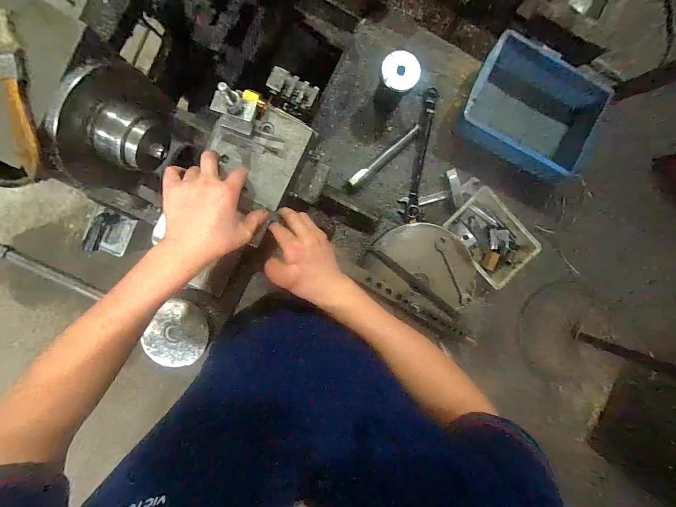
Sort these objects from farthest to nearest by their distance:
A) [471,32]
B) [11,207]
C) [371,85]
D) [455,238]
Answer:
1. [11,207]
2. [471,32]
3. [371,85]
4. [455,238]

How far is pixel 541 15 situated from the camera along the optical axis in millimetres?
607

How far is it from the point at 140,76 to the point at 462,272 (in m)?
0.51

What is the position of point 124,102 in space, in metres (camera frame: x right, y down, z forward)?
(-0.244, -0.172, 0.337)

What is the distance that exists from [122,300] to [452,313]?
0.44 meters

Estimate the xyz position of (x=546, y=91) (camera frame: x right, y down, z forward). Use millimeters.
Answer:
(408, -318, 578)

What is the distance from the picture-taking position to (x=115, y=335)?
10.64 inches

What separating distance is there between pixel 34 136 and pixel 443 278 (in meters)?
0.52

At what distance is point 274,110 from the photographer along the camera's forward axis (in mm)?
392

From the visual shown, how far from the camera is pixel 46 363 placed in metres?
0.25

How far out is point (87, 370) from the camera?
25.8cm

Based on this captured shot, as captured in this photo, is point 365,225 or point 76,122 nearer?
point 76,122

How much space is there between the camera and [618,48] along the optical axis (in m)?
0.55

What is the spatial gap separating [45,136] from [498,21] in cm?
82.6

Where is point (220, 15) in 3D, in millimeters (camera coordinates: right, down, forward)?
(-191, -389, 482)

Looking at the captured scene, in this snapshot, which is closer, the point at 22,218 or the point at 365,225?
the point at 365,225

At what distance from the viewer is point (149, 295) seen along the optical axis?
286 millimetres

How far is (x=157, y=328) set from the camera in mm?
431

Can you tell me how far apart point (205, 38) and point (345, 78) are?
252mm

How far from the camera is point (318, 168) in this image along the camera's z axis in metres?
0.45

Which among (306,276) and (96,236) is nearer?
(306,276)

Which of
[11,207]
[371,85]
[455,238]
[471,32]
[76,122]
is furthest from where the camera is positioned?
[11,207]

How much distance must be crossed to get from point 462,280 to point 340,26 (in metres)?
0.57
